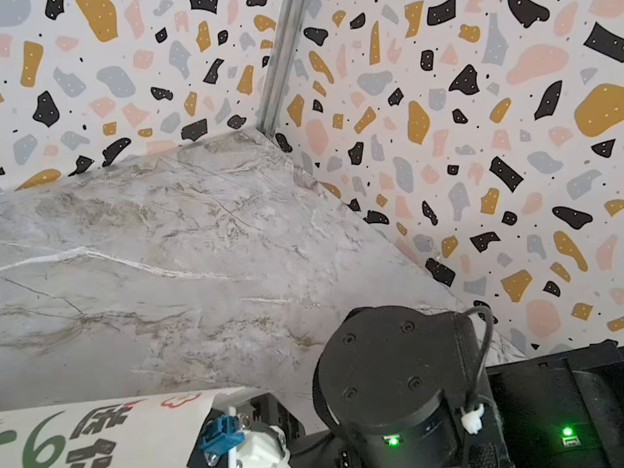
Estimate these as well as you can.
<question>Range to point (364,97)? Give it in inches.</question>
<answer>30.5 inches from the camera.</answer>
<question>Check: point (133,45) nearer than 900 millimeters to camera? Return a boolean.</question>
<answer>true</answer>
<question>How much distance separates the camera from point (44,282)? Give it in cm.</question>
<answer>Close to 48.2 centimeters.</answer>
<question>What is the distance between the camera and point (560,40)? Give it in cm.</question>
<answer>About 58.6 centimeters.</answer>
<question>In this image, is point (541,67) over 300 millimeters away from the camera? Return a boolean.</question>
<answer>true</answer>
